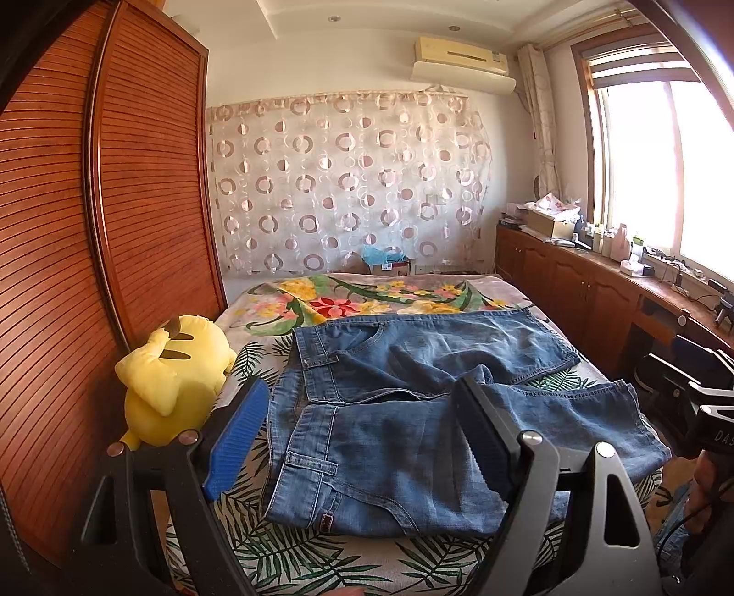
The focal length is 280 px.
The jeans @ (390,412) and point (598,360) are 1.49 metres apart.
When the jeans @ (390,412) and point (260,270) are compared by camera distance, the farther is point (260,270).
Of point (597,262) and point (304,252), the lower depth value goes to point (597,262).
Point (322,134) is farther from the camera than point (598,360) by 0.68 metres.
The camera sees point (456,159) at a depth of 1.87 metres.
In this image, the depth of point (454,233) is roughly 2.09 metres.
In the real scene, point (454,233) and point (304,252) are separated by 1.18 metres, point to point.
